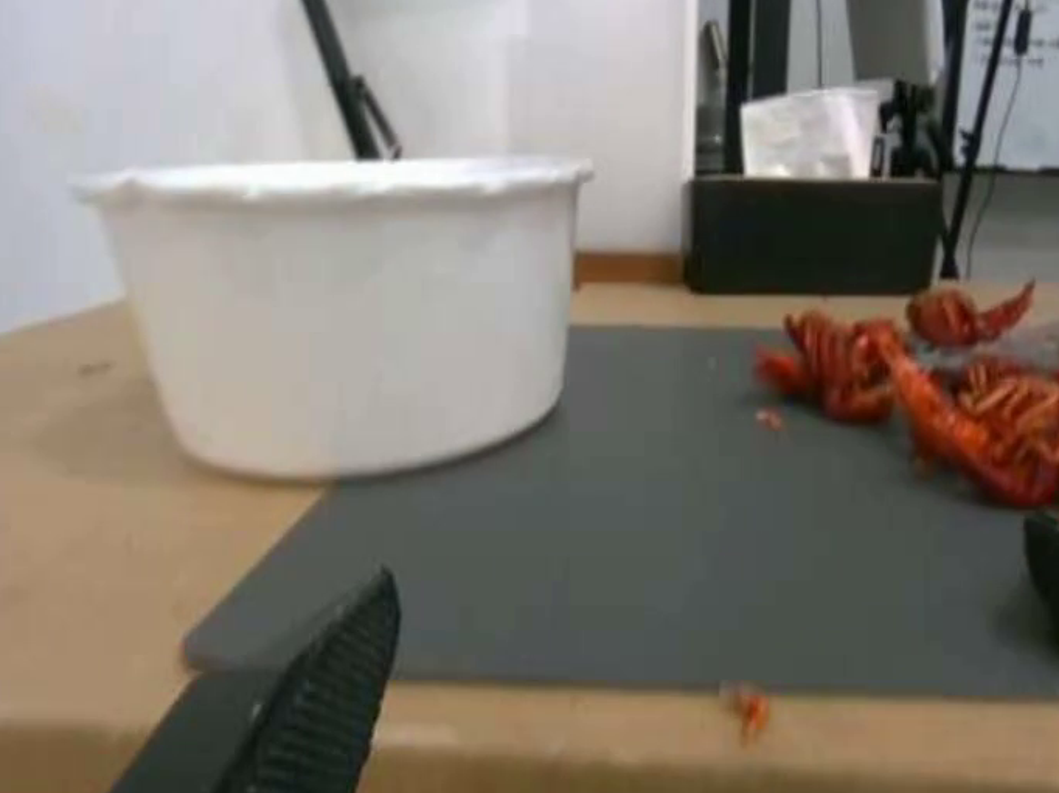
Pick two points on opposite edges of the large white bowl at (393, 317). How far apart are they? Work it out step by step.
Actual span ~ 18.1 cm
Opposite edges: (137, 326), (568, 312)
Span in the image = sqrt((568 - 137)**2 + (326 - 312)**2) = 431 px
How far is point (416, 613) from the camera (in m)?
0.23
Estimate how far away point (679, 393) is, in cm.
42.5
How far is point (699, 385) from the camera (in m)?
0.44
